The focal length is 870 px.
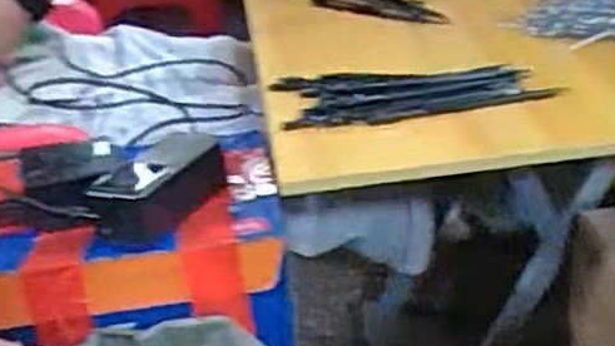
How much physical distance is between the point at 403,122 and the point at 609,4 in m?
0.33

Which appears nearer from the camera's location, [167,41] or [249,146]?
[249,146]

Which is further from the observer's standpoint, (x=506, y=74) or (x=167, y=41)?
(x=167, y=41)

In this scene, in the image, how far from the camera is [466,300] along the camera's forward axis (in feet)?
4.33

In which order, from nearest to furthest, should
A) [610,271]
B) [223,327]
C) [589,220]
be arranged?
[223,327] → [610,271] → [589,220]

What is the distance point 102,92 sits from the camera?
3.240 ft

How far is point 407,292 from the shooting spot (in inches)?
52.68

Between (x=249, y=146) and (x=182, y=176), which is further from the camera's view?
(x=249, y=146)

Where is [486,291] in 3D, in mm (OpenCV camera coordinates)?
(276, 183, 1319)

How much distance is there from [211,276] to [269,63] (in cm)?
43.5

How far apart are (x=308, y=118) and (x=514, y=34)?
290mm

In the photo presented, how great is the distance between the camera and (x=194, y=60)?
1036mm

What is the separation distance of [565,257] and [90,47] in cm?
63.8

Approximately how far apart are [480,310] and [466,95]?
627 millimetres

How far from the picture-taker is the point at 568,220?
92.2 centimetres

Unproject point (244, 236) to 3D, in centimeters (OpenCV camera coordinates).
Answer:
(-5.0, 5.2, 72.6)

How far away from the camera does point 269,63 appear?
1092 millimetres

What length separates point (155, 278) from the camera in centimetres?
72.4

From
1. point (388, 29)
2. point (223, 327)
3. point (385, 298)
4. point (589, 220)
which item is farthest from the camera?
point (385, 298)

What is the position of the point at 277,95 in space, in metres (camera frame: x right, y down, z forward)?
(-0.026, -0.070, 0.814)

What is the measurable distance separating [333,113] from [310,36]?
0.32 meters

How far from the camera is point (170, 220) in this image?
28.11 inches

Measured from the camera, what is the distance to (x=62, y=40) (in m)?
1.12
